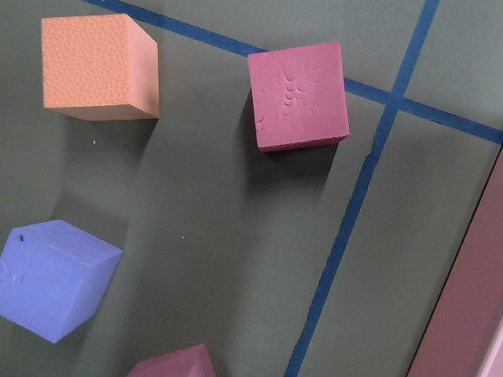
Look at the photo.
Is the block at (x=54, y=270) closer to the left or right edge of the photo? left
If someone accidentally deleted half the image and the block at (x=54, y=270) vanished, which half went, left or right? left
